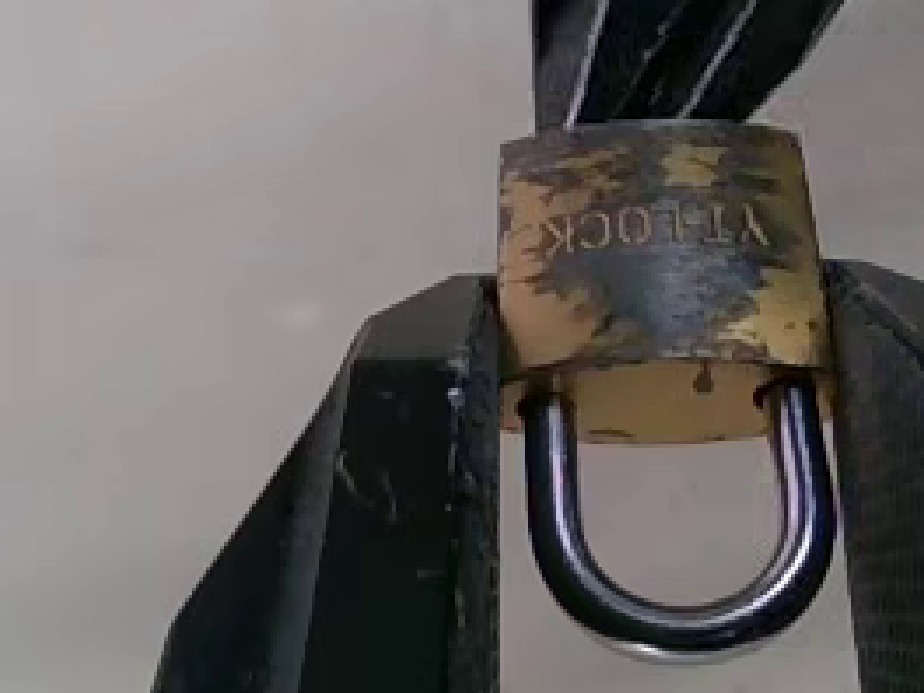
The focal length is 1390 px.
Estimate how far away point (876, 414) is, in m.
0.086
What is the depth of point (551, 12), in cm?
11.2
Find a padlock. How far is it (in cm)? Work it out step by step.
Location: (656, 239)
Endpoints: (655, 125), (676, 656)
Size in the image = √((676 - 655)² + (656 - 125)²) = 531 px
True size ≈ 3.6 cm
Distance from the camera = focal length · true size / size in the image = 1390 · 3.6 / 531 = 9.4 cm
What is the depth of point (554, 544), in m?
0.089
